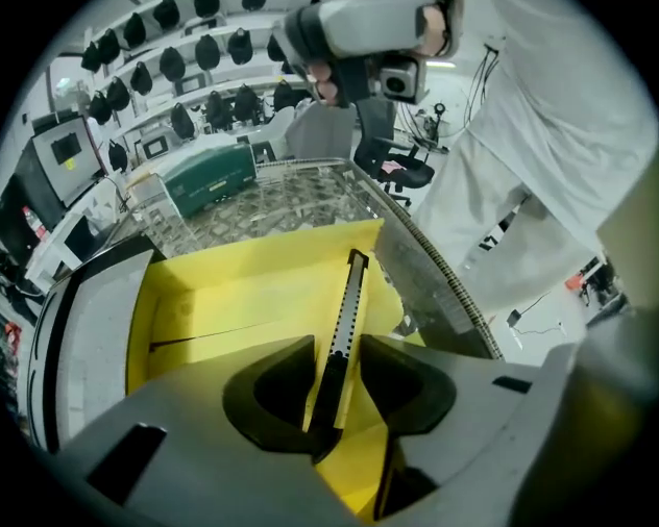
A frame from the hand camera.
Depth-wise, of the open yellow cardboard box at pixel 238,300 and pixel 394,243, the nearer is the open yellow cardboard box at pixel 238,300.
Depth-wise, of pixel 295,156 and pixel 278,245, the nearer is pixel 278,245.
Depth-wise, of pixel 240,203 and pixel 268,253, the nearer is pixel 268,253.
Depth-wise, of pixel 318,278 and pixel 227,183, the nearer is pixel 318,278.
